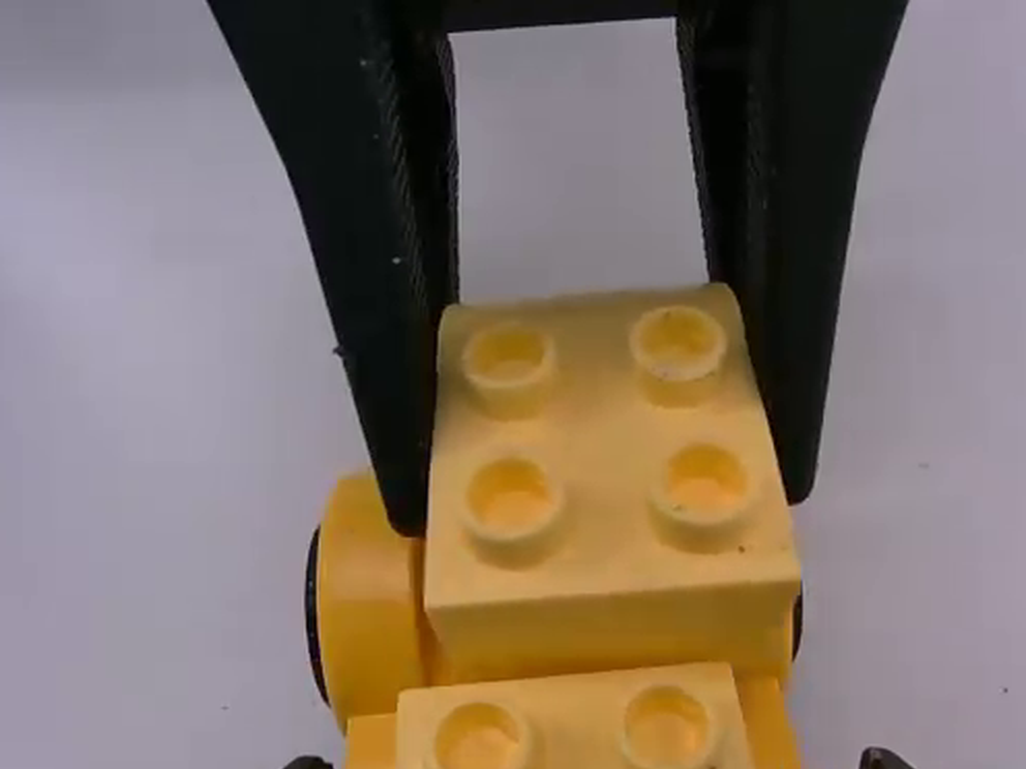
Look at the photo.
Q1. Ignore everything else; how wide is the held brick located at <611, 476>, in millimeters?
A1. About 34 millimeters, judging by the image.

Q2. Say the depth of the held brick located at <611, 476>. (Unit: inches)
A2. Around 3 inches.

